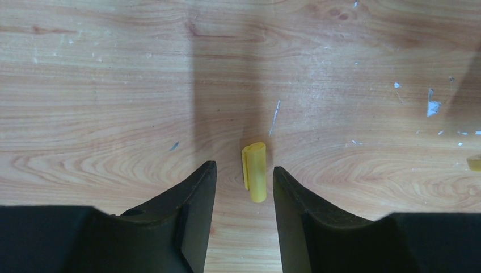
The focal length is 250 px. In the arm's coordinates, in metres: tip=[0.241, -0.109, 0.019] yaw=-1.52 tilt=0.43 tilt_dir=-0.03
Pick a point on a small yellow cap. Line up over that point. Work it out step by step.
Small yellow cap: pixel (254, 165)
Where the gripper would land: (243, 164)
Error right in the picture ≈ 0.007 m
Error up in the picture ≈ 0.003 m
Picture right, in the arm's axes = (cos(yaw), sin(yaw)) = (cos(-1.52), sin(-1.52)) = (0.051, -0.999)
Picture up, in the arm's axes = (-sin(yaw), cos(yaw)) = (0.999, 0.051)
Move = error right * picture right + error up * picture up = 0.007 * (0.051, -0.999) + 0.003 * (0.999, 0.051) = (0.003, -0.007) m
Goal = tip + move = (0.241, -0.109) + (0.003, -0.007) = (0.244, -0.116) m
Distance to move = sqrt(0.003^2 + (-0.007)^2) = 0.008 m
Lined up before the move (within 0.02 m)? 0.008 < 0.02, so yes
